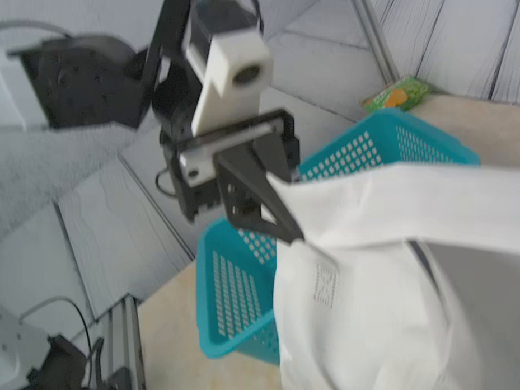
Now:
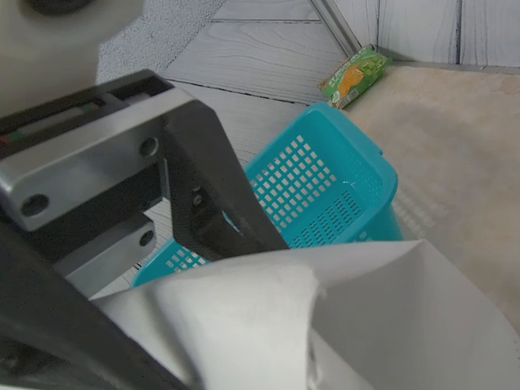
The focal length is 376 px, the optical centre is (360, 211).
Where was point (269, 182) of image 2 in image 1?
[333, 166]
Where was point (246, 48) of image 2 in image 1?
[303, 59]
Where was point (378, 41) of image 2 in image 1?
[418, 74]
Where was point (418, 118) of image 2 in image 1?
[458, 135]
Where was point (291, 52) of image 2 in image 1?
[341, 70]
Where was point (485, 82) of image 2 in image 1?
[516, 113]
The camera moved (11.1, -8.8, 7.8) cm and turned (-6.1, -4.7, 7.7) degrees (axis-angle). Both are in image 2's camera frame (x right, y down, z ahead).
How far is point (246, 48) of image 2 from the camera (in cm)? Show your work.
In image 1: (303, 59)
Lens distortion: small, but non-square pixels can throw off triangulation
Estimated depth ≈ 70.0 cm
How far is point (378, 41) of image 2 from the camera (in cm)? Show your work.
In image 1: (418, 74)
Lens distortion: small, but non-square pixels can throw off triangulation
Estimated depth ≈ 65.2 cm
